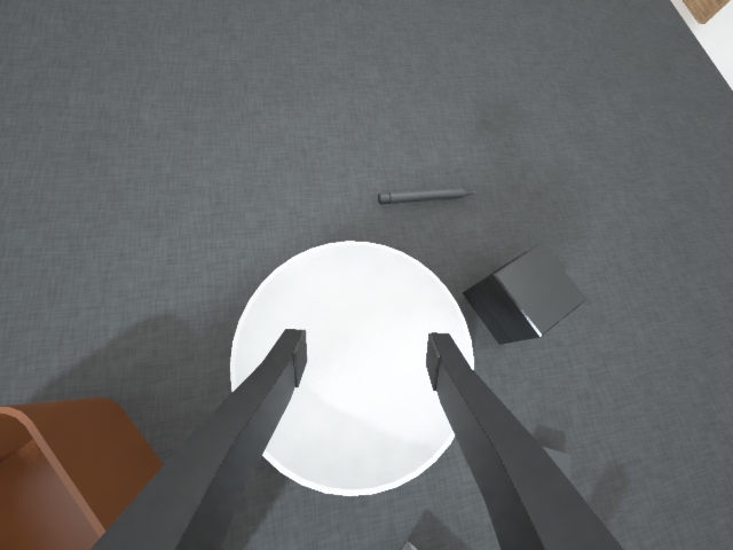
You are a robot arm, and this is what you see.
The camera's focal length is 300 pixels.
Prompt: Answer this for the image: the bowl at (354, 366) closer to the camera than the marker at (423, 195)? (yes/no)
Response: yes

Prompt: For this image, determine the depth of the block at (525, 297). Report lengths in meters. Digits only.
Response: 0.229

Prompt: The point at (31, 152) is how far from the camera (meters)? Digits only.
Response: 0.266

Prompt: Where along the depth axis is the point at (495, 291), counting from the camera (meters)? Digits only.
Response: 0.241

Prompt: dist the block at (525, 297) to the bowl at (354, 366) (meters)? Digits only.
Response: 0.144

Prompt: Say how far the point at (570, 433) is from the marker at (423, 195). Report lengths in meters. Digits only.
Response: 0.250

